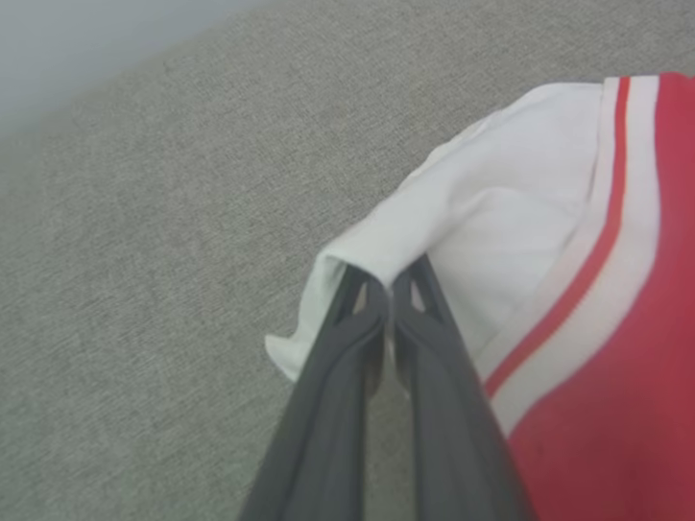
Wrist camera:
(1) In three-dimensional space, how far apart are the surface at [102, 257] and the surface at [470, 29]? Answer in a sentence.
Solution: Measured point to point, the surface at [102, 257] and the surface at [470, 29] are 19.9 centimeters apart.
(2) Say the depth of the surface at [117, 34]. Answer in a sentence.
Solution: The distance from the camera to the surface at [117, 34] is 38.7 centimeters.
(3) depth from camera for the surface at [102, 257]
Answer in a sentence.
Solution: The surface at [102, 257] sits 20.9 centimeters from the camera.
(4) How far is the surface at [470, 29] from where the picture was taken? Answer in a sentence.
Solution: The z-distance from the camera to the surface at [470, 29] is 21.9 centimeters.
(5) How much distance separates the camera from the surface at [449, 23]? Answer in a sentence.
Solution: Seen from the camera, the surface at [449, 23] lies at a depth of 22.4 centimeters.
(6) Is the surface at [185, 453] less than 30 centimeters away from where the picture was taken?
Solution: yes
